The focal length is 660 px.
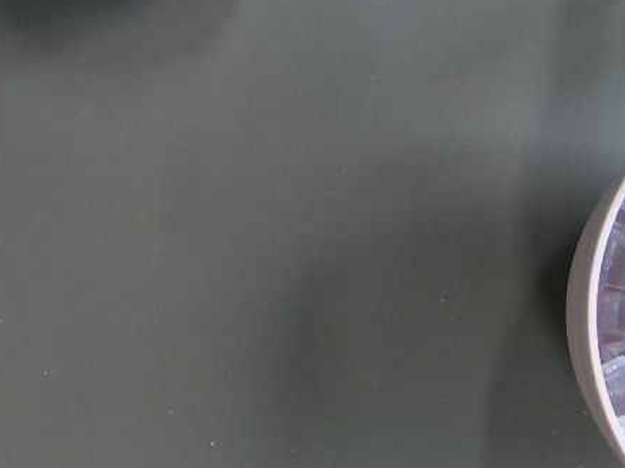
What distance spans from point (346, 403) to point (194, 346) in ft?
0.270

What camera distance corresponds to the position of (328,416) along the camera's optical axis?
329 mm

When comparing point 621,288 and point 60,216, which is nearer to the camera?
point 621,288

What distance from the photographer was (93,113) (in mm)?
343

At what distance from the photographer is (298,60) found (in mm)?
346

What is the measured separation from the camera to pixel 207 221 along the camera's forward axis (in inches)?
13.30

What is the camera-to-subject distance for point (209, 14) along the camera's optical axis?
0.348 m

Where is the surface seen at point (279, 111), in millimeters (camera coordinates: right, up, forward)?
(-17, 63, 343)

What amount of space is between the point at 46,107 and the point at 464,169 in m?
0.219

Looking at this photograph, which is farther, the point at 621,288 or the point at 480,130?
the point at 480,130

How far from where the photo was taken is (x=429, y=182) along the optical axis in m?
0.340

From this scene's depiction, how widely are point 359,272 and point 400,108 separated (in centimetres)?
8.8

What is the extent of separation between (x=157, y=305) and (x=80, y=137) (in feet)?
0.315

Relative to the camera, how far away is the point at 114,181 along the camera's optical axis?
1.113ft

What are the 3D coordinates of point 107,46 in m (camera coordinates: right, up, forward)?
(-0.107, 0.098, 0.346)

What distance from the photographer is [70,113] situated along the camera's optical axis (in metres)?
0.342

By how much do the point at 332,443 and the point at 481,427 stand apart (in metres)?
0.075

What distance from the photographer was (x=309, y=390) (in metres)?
0.330

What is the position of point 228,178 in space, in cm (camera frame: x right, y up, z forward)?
(-4.3, 2.9, 34.0)

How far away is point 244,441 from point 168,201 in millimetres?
128
